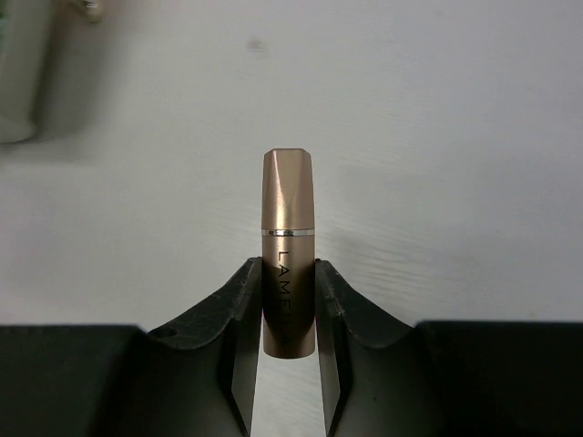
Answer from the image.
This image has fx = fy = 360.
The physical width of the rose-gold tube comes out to 2 cm.
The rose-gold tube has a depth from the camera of 14 cm.
